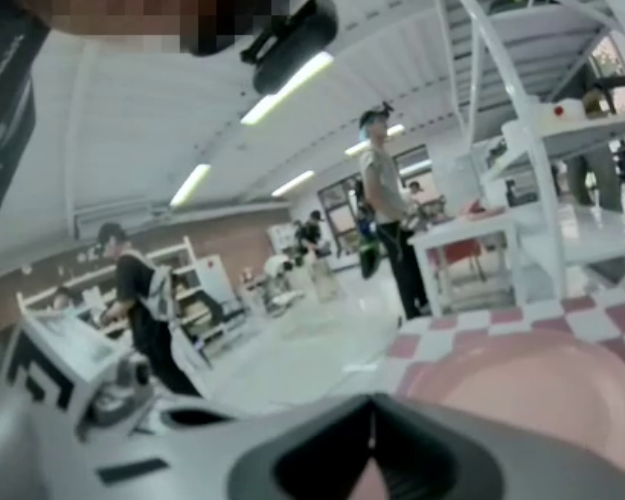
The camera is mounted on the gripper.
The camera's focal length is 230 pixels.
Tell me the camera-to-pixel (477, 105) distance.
Looking through the camera, pixel (477, 105) is about 1.06 m away.

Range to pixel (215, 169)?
The estimated depth of pixel (215, 169) from the camera is 4.32 m.

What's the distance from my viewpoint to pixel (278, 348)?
The depth of pixel (278, 348) is 2.55 m.

